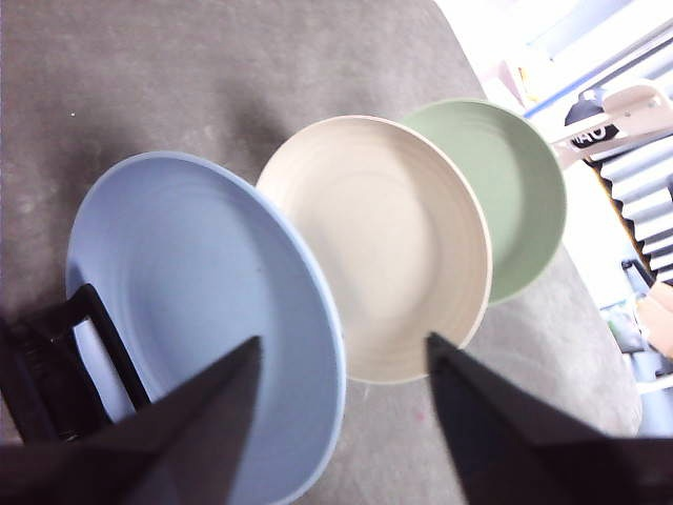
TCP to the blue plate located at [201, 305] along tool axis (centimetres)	15
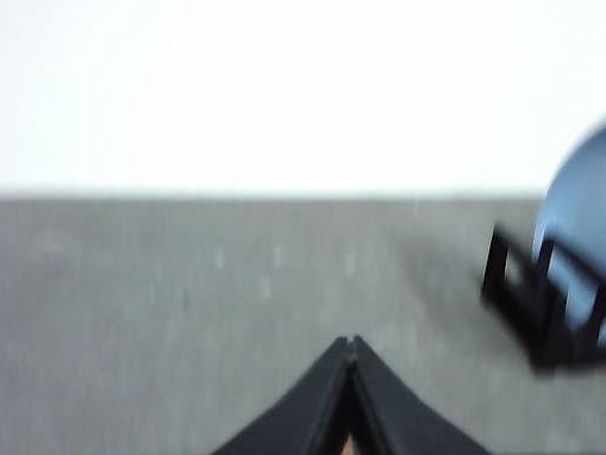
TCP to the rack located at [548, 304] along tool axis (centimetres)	28
